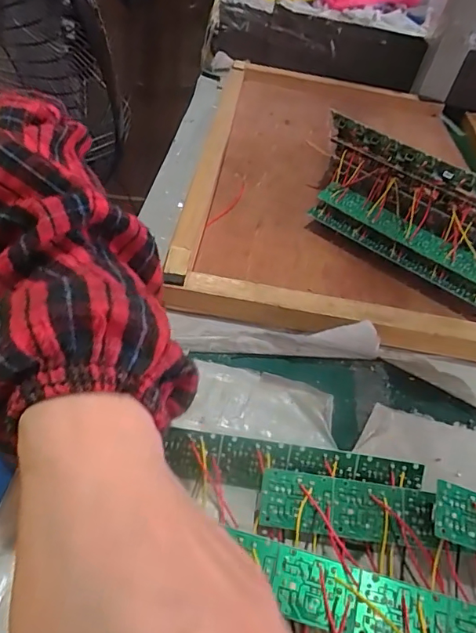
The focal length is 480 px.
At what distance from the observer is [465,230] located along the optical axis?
37.4 centimetres

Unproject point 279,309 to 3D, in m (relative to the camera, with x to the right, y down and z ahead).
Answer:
(0.027, -0.005, 0.318)

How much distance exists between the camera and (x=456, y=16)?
604mm

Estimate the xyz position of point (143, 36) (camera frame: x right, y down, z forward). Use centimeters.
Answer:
(-23.7, -69.9, 117.2)

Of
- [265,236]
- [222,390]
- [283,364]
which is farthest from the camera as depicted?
[265,236]

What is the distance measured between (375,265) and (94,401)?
28.3 centimetres

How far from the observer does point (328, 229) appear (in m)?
0.41

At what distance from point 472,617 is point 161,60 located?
1284 millimetres

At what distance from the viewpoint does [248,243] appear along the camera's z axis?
38.8cm

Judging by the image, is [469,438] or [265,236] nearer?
[469,438]

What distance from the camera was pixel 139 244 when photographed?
230 mm

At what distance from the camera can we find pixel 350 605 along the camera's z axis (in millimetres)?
198

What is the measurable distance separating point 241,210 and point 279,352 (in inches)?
6.45

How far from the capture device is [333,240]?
40.3cm

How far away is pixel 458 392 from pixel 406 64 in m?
0.56

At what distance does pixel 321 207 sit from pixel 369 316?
132 mm

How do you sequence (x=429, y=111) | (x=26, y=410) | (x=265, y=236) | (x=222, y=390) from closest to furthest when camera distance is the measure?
(x=26, y=410), (x=222, y=390), (x=265, y=236), (x=429, y=111)

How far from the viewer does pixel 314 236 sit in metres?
0.41

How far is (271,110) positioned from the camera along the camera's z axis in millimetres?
597

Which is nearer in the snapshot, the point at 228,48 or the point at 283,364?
the point at 283,364

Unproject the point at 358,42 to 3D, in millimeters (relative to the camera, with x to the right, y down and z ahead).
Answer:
(170, -387, 666)

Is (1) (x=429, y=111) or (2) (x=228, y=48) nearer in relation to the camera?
(1) (x=429, y=111)

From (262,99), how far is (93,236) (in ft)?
1.57
